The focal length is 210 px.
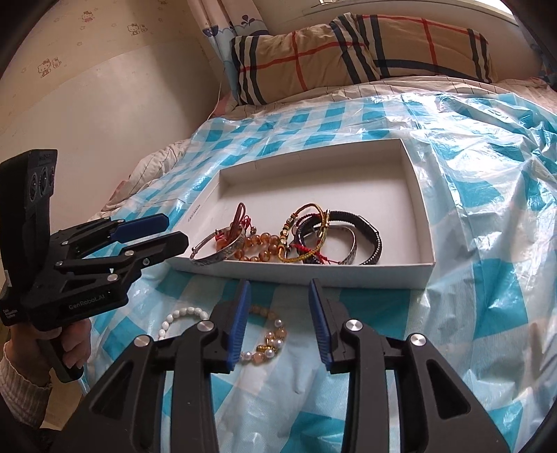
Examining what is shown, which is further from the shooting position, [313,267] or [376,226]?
[376,226]

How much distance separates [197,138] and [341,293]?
781 millimetres

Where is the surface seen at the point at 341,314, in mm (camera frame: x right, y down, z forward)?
(27, 35, 88)

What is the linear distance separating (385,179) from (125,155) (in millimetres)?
957

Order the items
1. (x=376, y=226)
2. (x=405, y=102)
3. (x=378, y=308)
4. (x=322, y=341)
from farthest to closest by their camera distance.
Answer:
(x=405, y=102) → (x=376, y=226) → (x=378, y=308) → (x=322, y=341)

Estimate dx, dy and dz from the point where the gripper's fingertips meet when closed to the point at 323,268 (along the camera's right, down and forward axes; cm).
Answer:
(3.0, -1.2, 2.1)

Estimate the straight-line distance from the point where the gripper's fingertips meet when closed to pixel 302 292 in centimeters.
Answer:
5.0

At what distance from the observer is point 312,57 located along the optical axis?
0.627 metres

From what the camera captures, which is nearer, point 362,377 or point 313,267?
point 362,377

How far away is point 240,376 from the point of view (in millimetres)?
134

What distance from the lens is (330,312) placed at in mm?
88

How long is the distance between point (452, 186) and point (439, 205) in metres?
0.026

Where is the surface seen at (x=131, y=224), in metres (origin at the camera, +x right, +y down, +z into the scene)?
(-0.136, -0.008, 0.163)

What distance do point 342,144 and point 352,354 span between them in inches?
9.95

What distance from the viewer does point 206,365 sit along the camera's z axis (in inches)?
2.39

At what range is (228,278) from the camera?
21.4 centimetres

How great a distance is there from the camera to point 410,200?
0.195 metres

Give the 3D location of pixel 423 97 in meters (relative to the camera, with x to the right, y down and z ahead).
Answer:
(0.389, -0.369, 0.395)

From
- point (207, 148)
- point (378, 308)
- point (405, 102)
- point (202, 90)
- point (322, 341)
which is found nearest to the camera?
point (322, 341)

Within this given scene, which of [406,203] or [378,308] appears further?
[406,203]

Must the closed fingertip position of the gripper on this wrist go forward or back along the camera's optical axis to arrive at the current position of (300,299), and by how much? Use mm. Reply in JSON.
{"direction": "forward", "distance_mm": 42}

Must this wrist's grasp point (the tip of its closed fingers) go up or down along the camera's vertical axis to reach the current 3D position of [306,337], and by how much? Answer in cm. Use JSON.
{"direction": "down", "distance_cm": 4.1}

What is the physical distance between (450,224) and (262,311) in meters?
0.178

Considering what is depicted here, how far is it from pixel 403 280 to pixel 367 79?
818 millimetres

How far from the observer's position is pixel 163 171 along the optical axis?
26.02 inches

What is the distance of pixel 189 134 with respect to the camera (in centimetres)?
97.0

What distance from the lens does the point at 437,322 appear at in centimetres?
10.4
